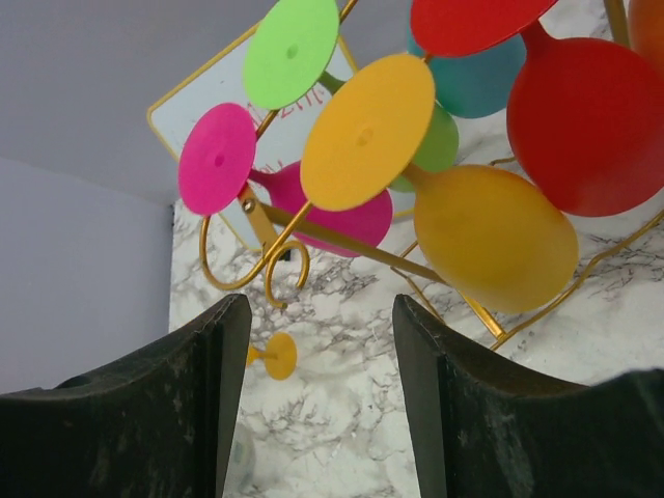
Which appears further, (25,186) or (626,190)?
(25,186)

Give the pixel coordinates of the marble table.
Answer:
(332, 415)

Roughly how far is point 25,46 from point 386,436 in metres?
0.707

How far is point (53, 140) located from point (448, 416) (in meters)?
0.899

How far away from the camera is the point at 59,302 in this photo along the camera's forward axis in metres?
0.785

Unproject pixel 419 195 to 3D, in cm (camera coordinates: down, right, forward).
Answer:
(-3.0, 4.5, 21.6)

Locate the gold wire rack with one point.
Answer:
(342, 241)

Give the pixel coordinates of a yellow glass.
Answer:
(272, 356)

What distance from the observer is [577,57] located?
0.622 feet

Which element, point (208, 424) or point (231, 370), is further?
point (231, 370)

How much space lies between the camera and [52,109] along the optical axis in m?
0.669

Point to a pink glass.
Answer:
(216,158)

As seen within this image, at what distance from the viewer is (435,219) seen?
21.8 centimetres

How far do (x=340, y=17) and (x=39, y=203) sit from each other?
2.753 feet

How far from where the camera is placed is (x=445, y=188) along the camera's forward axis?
21.1 centimetres

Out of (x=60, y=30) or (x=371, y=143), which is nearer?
(x=371, y=143)

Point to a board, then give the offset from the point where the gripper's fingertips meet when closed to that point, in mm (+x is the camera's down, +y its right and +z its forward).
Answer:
(202, 91), offset (-231, -169, 386)

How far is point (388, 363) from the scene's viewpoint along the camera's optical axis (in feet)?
1.744

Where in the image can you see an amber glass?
(493, 249)

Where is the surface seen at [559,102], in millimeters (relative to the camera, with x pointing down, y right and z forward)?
(-74, 111, 198)

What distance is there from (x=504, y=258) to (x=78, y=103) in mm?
723

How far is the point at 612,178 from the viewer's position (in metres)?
0.223

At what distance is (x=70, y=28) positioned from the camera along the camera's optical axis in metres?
0.528
